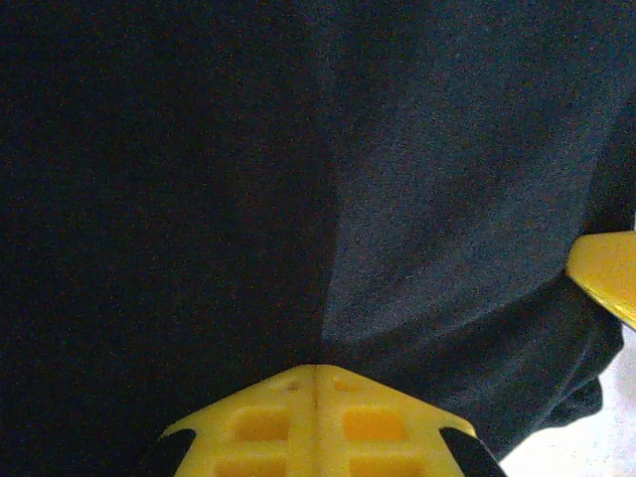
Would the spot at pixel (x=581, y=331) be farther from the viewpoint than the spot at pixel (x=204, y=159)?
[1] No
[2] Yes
[2] Yes
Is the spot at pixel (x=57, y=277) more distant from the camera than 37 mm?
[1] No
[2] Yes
[2] Yes
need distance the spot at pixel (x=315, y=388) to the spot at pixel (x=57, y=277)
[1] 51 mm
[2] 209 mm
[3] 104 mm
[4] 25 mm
[1] 51 mm
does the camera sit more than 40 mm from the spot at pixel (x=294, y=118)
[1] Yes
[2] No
[1] Yes
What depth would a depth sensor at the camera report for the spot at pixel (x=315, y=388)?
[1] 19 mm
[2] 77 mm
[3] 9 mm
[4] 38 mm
[2] 77 mm
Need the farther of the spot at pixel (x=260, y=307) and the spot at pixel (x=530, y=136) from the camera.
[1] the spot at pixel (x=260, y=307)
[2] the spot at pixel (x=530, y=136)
[2] the spot at pixel (x=530, y=136)
